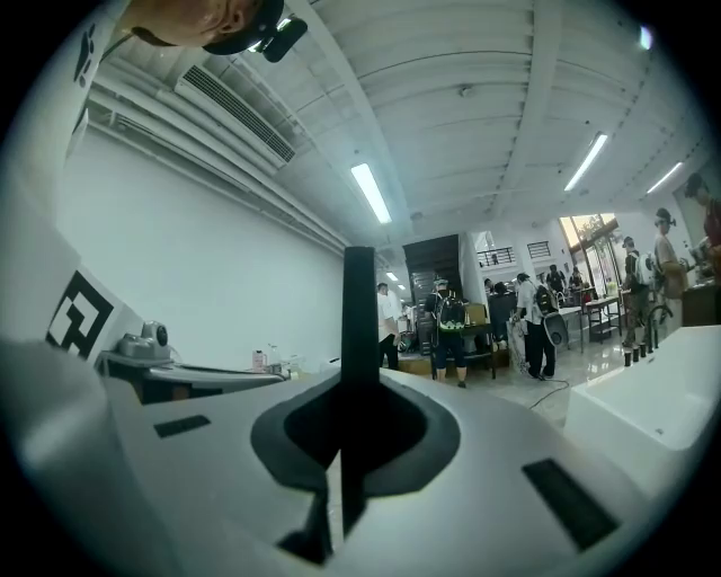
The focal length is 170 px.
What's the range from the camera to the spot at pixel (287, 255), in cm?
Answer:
Approx. 225 centimeters
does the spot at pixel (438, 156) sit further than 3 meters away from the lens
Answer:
No
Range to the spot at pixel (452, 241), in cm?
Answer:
Approx. 348 centimeters
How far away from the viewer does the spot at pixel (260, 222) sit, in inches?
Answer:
Approx. 74 inches
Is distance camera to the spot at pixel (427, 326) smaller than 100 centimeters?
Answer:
No
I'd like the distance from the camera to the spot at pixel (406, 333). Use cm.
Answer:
Approx. 383 centimeters
